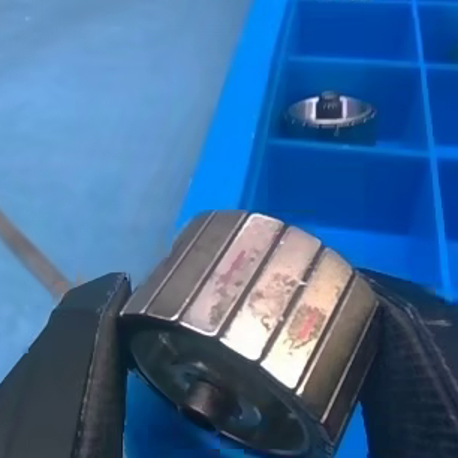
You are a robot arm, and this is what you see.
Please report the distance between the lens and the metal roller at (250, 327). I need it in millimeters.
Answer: The metal roller at (250, 327) sits about 75 millimeters away.
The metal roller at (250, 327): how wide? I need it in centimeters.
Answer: 3.2 centimeters or so.
